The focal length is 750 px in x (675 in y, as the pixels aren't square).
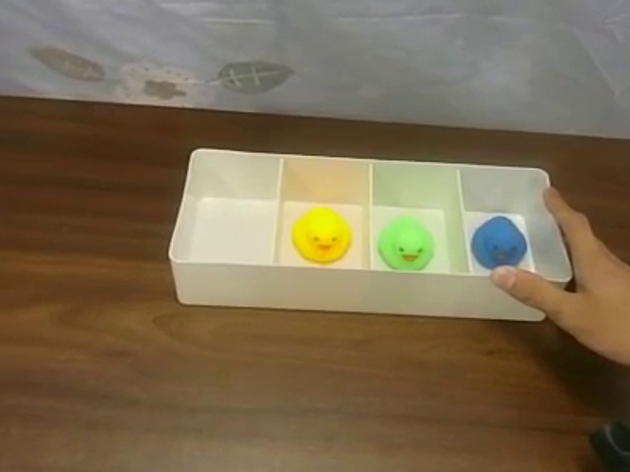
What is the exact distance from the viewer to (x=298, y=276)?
56.0cm

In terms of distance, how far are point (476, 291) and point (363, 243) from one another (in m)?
0.108

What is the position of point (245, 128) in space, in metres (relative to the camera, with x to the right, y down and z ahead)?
(-0.069, -0.118, 0.746)

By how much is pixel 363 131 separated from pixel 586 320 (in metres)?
0.354

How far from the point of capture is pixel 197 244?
1.792 ft

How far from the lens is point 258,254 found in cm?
54.7

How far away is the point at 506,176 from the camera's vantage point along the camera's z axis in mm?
620

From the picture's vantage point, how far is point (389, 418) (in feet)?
1.794

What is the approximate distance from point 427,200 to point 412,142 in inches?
5.01

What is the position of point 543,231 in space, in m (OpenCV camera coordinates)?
(0.191, -0.005, 0.631)

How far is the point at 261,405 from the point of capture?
54.7 cm

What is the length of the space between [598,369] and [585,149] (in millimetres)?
267

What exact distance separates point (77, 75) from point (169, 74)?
0.299ft

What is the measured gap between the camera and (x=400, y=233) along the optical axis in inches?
23.91

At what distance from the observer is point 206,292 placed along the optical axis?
1.872 feet

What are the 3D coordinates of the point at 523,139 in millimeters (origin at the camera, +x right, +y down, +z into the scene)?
(215, -109, 759)

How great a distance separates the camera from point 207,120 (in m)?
0.744

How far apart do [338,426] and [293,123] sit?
35.5cm
